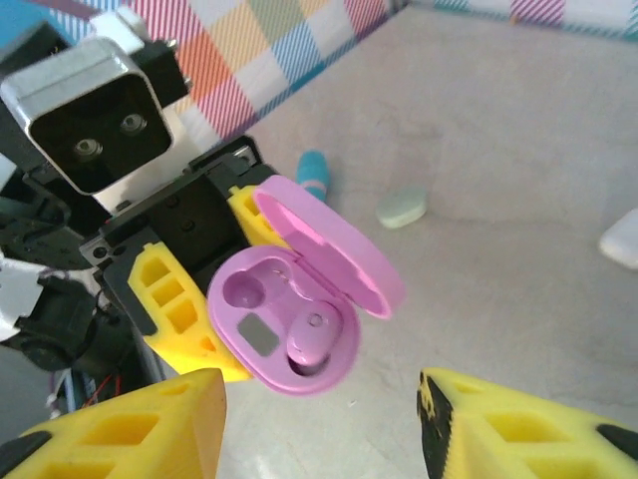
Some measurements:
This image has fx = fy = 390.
Prompt: Would driving the gripper straight ahead miss the case near (289, 334) by a margin greater than 3 cm?
[A] No [B] Yes
Response: [A]

Prompt: With the mint pebble near (402, 207) as reference, choose right or left: where is the case near (289, 334) in the image?
[A] right [B] left
Response: [B]

Prompt: On the screen, to get to the mint pebble near (402, 207), which vertical direction does the purple earbud near (311, 347) need to take?
[A] down [B] up
Response: [B]

